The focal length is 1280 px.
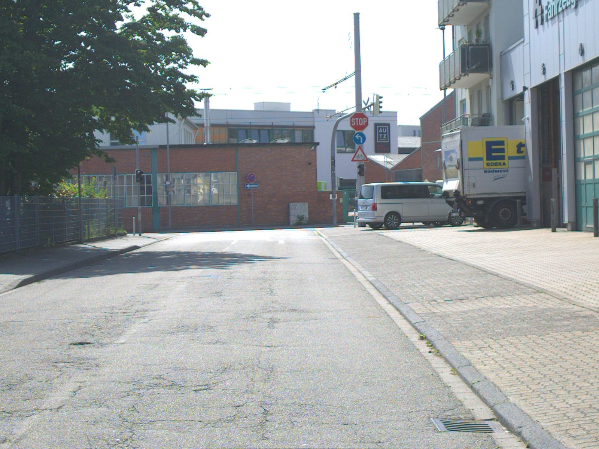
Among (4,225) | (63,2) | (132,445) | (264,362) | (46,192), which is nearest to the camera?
(132,445)

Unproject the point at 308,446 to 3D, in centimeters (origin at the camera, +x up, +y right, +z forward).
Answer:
(-139, 6, 808)

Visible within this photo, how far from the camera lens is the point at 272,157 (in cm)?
7891

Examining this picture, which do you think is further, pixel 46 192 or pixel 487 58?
pixel 487 58

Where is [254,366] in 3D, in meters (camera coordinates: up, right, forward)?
(-1.30, -0.42, 11.79)

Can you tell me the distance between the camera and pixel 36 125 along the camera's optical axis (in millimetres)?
35269

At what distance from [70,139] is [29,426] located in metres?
29.1

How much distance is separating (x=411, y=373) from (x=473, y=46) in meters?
40.0

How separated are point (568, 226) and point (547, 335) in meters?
26.0

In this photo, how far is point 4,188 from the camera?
3674 centimetres

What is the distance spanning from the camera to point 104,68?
3433 cm

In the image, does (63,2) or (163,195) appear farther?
(163,195)

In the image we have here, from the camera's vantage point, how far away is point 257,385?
10758 mm

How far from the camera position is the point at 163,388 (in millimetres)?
10564

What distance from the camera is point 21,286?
2397 centimetres

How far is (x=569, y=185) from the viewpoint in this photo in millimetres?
44481

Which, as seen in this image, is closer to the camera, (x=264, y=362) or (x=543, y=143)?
(x=264, y=362)

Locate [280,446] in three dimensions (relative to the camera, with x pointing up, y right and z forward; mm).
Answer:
(-1399, -117, 8152)

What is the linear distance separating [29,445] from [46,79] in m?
28.4

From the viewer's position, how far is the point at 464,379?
11.1m

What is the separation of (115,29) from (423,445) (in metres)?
32.7

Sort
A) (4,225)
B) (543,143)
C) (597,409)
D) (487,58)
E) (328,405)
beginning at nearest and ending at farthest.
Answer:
1. (597,409)
2. (328,405)
3. (4,225)
4. (543,143)
5. (487,58)

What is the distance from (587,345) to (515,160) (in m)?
33.3
